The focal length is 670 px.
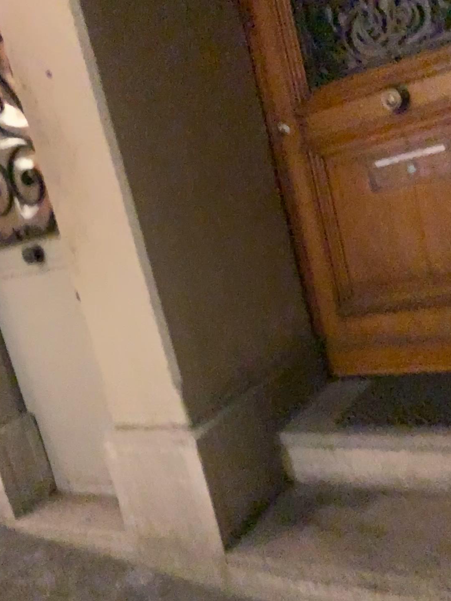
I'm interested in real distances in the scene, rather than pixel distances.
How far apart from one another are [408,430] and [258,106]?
117 centimetres

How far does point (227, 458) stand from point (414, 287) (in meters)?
0.85

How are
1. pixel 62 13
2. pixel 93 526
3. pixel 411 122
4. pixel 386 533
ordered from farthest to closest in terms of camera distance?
pixel 93 526, pixel 411 122, pixel 386 533, pixel 62 13

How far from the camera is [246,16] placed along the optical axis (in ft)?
7.35

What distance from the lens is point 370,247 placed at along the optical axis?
2.24m

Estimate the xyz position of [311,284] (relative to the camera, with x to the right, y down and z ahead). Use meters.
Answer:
(0.31, -0.06, 2.38)

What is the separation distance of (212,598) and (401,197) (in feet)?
4.39

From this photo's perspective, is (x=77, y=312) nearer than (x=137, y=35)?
No

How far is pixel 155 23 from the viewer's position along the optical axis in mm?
1855

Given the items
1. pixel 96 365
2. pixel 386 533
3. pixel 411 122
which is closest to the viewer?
pixel 386 533

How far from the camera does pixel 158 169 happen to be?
5.91ft

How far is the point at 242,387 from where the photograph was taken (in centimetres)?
201

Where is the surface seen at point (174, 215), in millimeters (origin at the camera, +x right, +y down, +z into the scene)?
(-140, -232, 1834)

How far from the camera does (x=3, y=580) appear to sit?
2.12 m

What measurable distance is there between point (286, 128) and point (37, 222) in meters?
0.89

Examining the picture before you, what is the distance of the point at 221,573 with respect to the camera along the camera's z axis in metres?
1.84

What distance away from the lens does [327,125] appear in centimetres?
221

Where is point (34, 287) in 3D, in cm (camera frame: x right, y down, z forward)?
(-64, -4, 222)

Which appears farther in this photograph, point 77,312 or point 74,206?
point 77,312

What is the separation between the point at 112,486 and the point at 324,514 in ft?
2.25

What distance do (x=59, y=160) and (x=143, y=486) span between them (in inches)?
37.3

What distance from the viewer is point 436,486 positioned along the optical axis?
184 cm

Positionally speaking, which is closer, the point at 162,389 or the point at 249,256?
the point at 162,389
